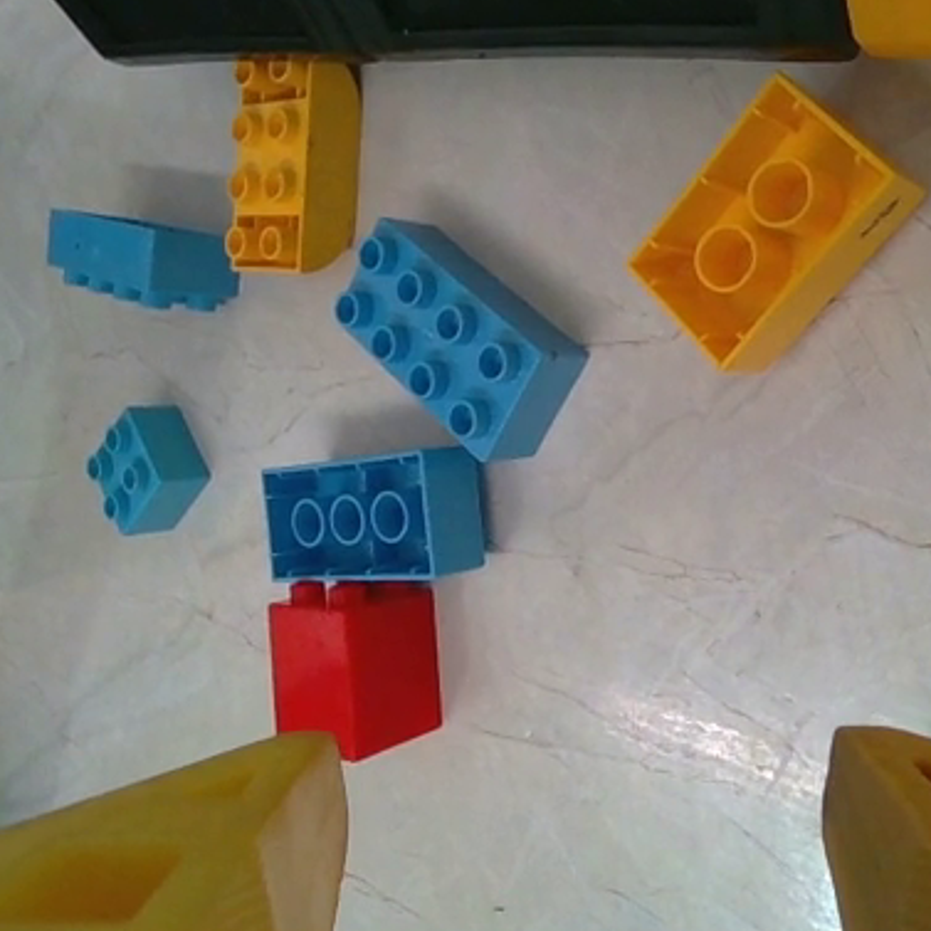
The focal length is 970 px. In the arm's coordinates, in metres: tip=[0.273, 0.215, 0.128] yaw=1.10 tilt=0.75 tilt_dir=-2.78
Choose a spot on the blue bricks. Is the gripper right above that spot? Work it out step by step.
Blue bricks: at (460, 339)
Spot straight below the gripper: (924, 603)
Offset right in the picture ~ -0.097 m
Offset up in the picture ~ 0.056 m
Picture right, in the arm's axes = (cos(yaw), sin(yaw)) = (cos(1.10), sin(1.10)) = (0.454, 0.891)
Picture up, in the arm's axes = (-sin(yaw), cos(yaw)) = (-0.891, 0.454)
Move = offset right * picture right + offset up * picture up = -0.097 * (0.454, 0.891) + 0.056 * (-0.891, 0.454) = (-0.094, -0.061) m
Goal = tip + move = (0.273, 0.215) + (-0.094, -0.061) = (0.179, 0.154) m
Length of the move = sqrt((-0.094)**2 + (-0.061)**2) = 0.112 m
Lined up (within 0.02 m)? 0.112 >= 0.02, so no
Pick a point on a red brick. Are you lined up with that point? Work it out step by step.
Red brick: at (359, 670)
Spot straight below the gripper: (924, 603)
Offset right in the picture ~ -0.132 m
Offset up in the picture ~ -0.025 m
Picture right, in the arm's axes = (cos(yaw), sin(yaw)) = (cos(1.10), sin(1.10)) = (0.454, 0.891)
Picture up, in the arm's axes = (-sin(yaw), cos(yaw)) = (-0.891, 0.454)
Move = offset right * picture right + offset up * picture up = -0.132 * (0.454, 0.891) + (-0.025) * (-0.891, 0.454) = (-0.038, -0.129) m
Goal = tip + move = (0.273, 0.215) + (-0.038, -0.129) = (0.235, 0.086) m
Length of the move = sqrt((-0.038)**2 + (-0.129)**2) = 0.134 m
Lined up (within 0.02 m)? 0.134 >= 0.02, so no
